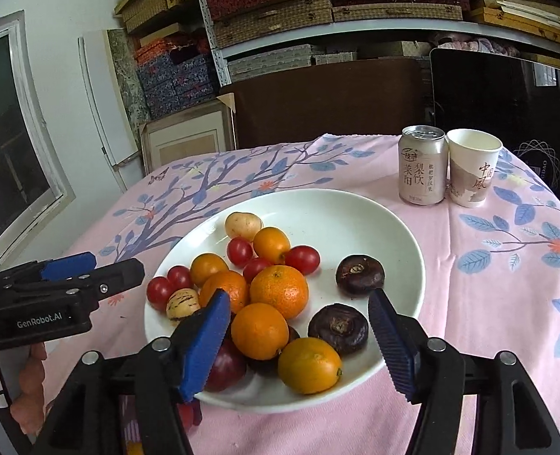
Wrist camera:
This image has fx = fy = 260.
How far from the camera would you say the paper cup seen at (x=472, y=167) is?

~22.8 centimeters

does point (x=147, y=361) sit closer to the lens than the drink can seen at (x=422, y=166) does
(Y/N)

Y

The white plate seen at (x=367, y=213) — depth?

~26.5 centimeters

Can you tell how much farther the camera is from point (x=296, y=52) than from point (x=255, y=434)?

~81.0 centimeters

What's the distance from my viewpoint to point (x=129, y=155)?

~133.2 centimeters

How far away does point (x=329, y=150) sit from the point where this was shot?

~47.6 centimeters

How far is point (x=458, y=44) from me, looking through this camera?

~67.5 centimeters

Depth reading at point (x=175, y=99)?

~128.0 centimeters

